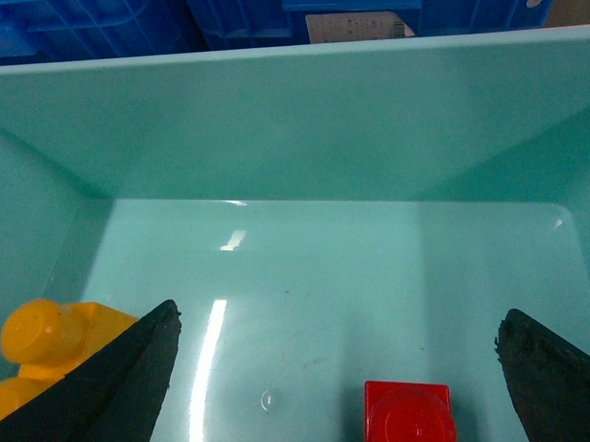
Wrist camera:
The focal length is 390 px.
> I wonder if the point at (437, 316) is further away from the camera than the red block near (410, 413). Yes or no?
yes
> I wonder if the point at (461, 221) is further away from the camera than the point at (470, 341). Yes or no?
yes
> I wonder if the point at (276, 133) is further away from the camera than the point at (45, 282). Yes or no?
no
